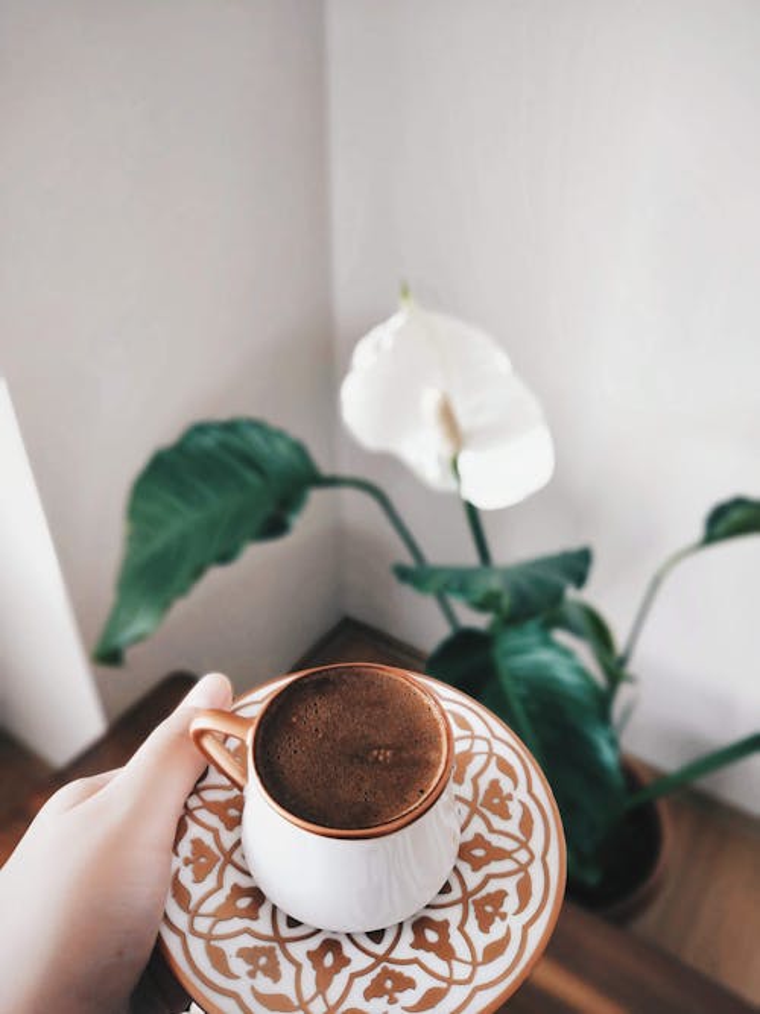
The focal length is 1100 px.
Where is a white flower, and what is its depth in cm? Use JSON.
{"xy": [447, 408], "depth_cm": 53.1}
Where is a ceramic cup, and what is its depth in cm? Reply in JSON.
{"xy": [339, 855], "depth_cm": 33.3}
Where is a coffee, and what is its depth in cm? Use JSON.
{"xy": [350, 748], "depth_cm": 35.2}
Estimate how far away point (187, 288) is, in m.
0.596
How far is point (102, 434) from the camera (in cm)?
57.9
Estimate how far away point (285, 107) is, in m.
0.615
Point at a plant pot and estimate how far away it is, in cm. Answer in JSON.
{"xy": [631, 858], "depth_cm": 69.8}
